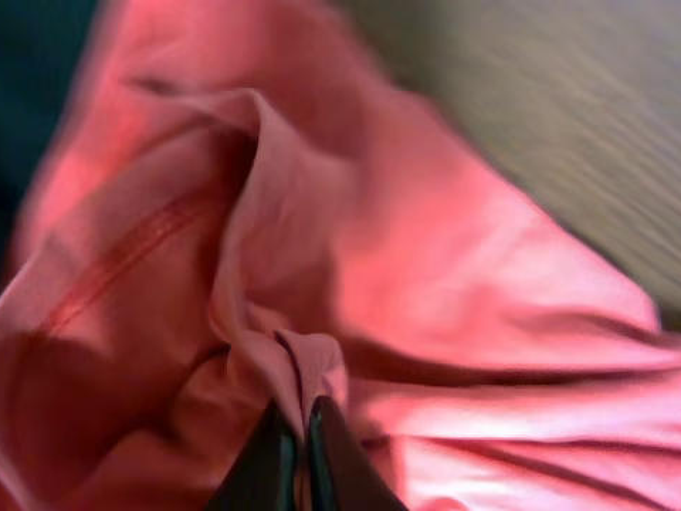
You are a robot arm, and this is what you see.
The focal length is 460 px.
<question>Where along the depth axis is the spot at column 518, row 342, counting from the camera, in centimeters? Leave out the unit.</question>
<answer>19.4</answer>
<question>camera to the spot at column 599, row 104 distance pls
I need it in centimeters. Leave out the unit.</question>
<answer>20.0</answer>
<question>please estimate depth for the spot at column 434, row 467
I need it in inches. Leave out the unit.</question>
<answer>7.1</answer>
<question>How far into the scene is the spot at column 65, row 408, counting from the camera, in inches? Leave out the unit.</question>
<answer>5.6</answer>
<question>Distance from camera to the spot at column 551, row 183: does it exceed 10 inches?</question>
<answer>No.</answer>
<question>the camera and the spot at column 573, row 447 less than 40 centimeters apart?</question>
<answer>Yes.</answer>
